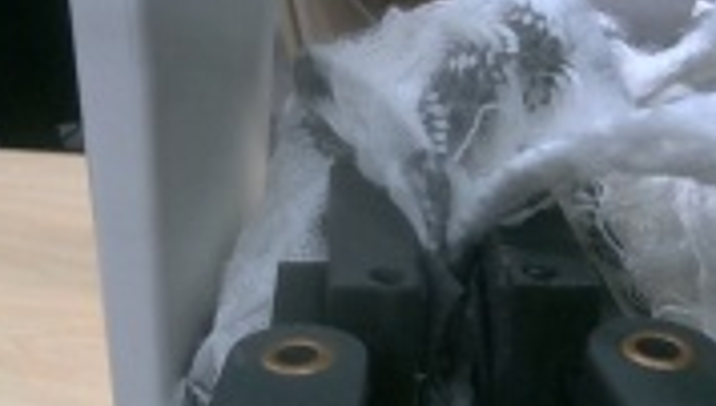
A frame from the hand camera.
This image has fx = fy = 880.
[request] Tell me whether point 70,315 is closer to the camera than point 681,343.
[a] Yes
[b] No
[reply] b
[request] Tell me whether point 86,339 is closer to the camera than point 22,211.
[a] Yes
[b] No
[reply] a
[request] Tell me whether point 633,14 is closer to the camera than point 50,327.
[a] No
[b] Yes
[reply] a
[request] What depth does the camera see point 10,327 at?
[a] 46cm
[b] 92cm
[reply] a
